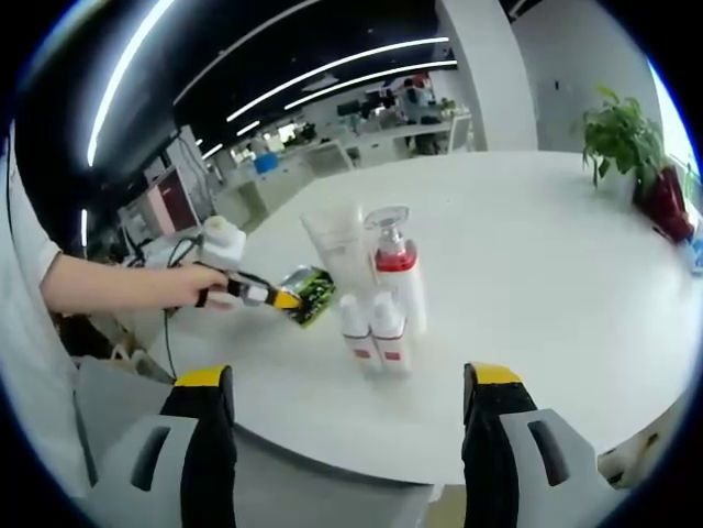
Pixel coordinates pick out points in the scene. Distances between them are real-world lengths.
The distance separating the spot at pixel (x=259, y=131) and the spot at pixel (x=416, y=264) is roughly 516.5 centimeters.
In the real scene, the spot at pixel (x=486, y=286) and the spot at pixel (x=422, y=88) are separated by 443.5 centimeters, point to point.
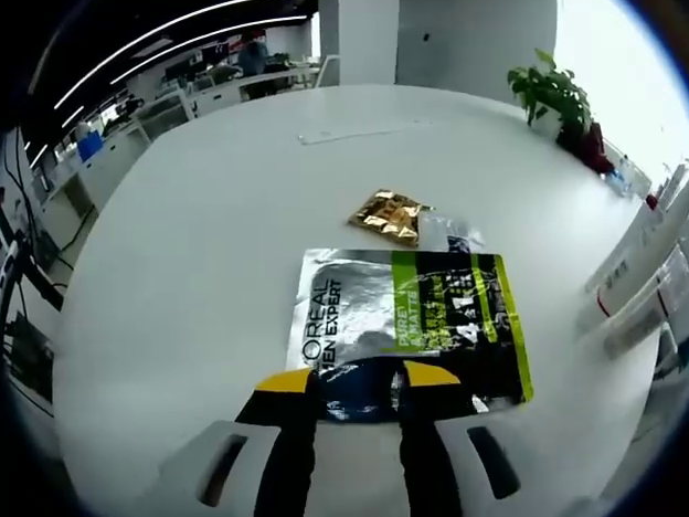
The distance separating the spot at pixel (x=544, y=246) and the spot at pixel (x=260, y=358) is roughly 28.0 centimeters.
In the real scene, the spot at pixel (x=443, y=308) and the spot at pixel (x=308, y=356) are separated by 9.2 centimeters, point to point.
